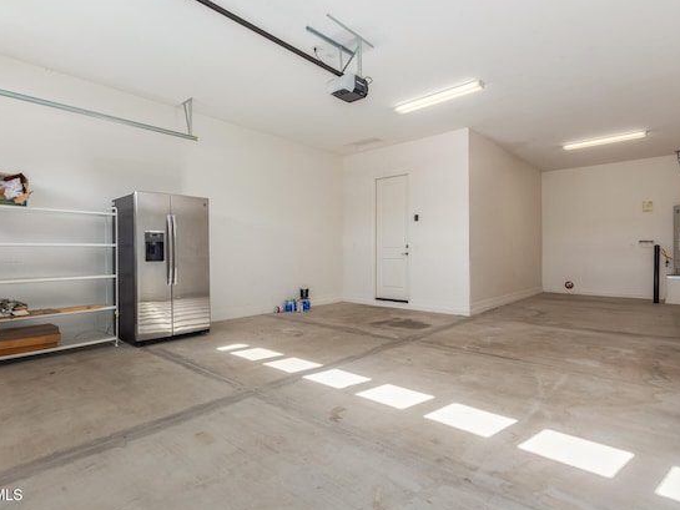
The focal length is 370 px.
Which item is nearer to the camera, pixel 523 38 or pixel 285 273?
pixel 523 38

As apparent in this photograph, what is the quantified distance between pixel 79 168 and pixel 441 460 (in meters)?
4.78

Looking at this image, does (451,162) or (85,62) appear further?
(451,162)

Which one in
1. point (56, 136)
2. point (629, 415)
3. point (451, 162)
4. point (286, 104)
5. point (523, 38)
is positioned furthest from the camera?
point (451, 162)

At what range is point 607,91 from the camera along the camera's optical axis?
4739 millimetres

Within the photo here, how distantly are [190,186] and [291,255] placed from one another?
216cm

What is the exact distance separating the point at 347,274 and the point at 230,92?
4.24m

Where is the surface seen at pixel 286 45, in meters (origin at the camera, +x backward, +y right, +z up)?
(-3.48, -0.51, 1.97)

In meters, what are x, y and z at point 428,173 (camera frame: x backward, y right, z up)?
(-6.60, 1.55, 1.43)

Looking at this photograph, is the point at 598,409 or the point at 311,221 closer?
the point at 598,409

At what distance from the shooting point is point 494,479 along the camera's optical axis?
180 centimetres

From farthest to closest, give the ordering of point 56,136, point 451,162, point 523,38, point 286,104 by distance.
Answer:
point 451,162, point 286,104, point 56,136, point 523,38

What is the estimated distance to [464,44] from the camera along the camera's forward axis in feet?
11.9

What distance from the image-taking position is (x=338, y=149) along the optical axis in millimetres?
7307

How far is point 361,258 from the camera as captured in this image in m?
7.57

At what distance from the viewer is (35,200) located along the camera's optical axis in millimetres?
4033

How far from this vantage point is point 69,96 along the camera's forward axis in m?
4.23

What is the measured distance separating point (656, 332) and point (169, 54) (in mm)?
6659

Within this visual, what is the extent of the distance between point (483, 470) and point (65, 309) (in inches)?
160

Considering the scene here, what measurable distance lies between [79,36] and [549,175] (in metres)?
9.71

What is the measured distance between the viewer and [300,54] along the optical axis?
3.61 metres

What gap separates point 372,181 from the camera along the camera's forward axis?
7434 mm

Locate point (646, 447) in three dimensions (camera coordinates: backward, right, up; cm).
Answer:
(-210, 169, -106)
